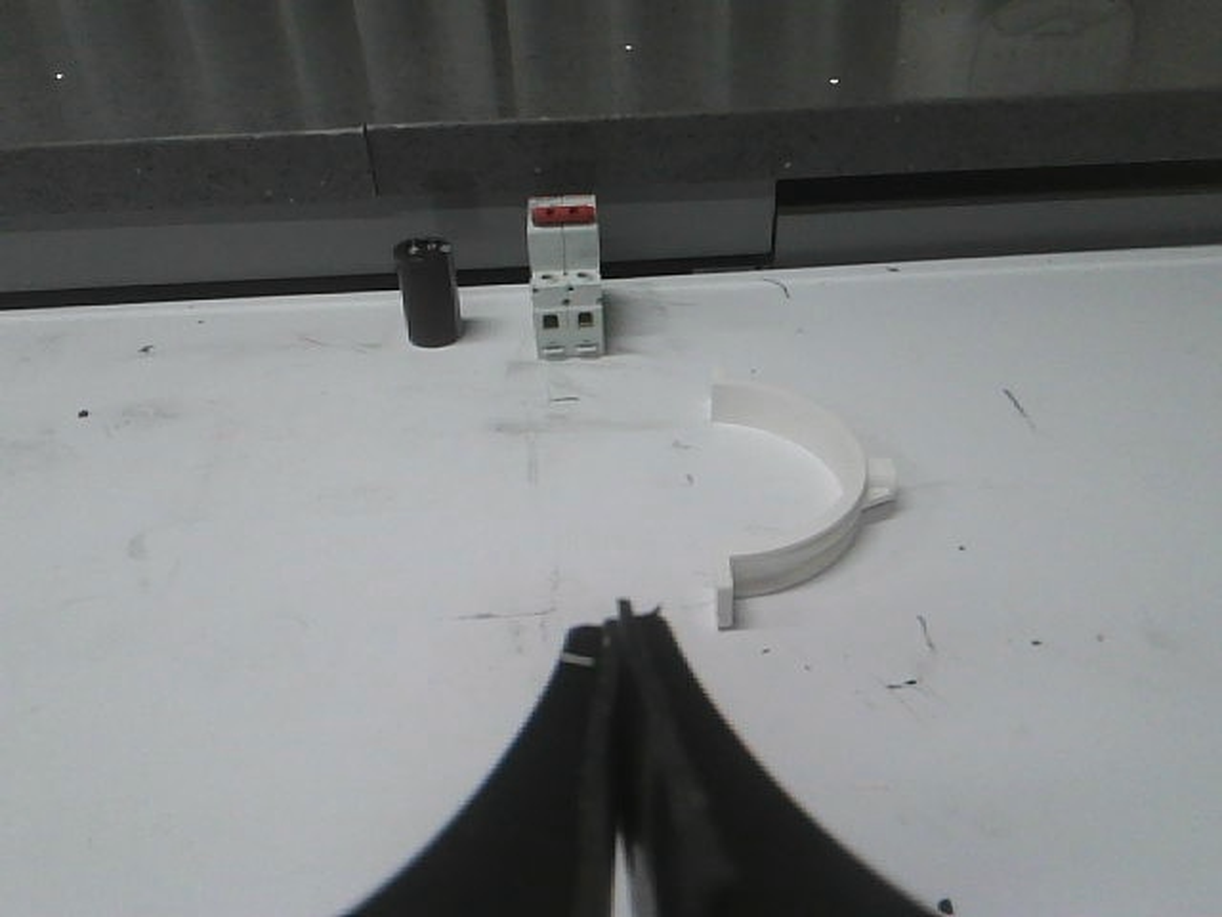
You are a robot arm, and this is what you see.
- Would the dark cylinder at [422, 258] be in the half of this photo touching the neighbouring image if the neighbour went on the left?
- yes
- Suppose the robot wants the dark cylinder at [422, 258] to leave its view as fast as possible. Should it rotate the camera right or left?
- right
